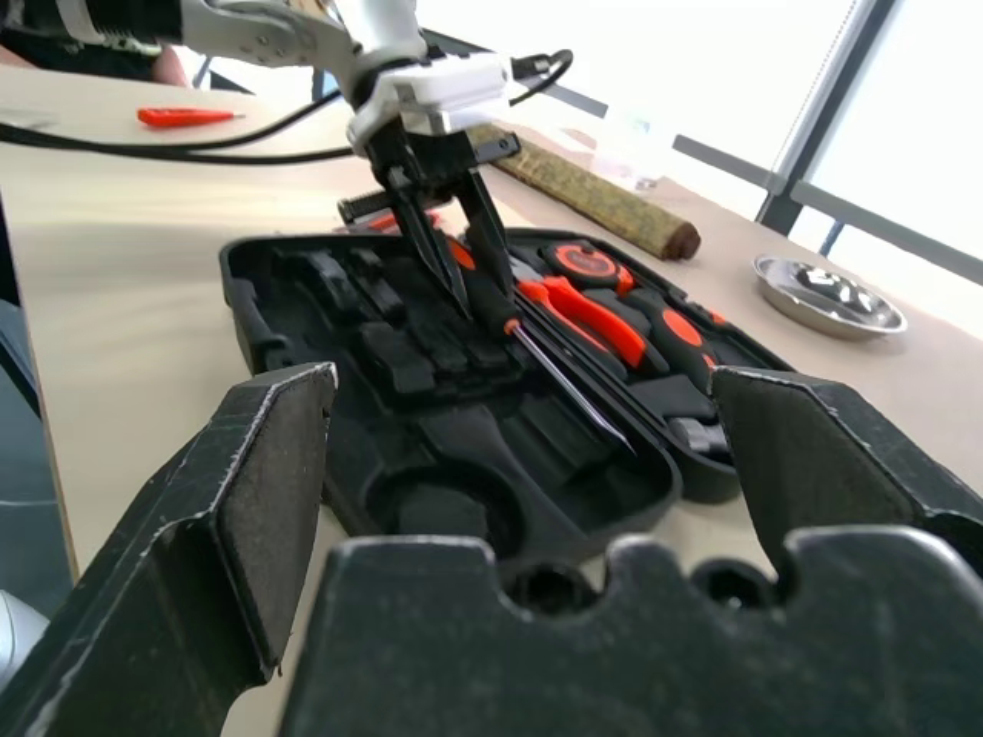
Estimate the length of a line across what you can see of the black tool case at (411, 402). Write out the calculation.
Real size ≈ 19.6 cm
Endpoints: (232, 312), (652, 524)
Size in pixels = √((652 − 232)² + (524 − 312)²) = 470 px
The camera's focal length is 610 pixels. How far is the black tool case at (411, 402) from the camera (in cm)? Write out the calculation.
Distance from the camera = focal length × real size ÷ size in pixels = 610 × 19.6 ÷ 470 = 25.4 cm
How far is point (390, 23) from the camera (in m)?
0.303
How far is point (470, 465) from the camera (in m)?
0.233
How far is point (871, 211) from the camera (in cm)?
88.0
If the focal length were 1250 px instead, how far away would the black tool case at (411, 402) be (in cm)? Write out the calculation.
Distance from the camera = focal length × real size ÷ size in pixels = 1250 × 19.6 ÷ 470 = 52.1 cm
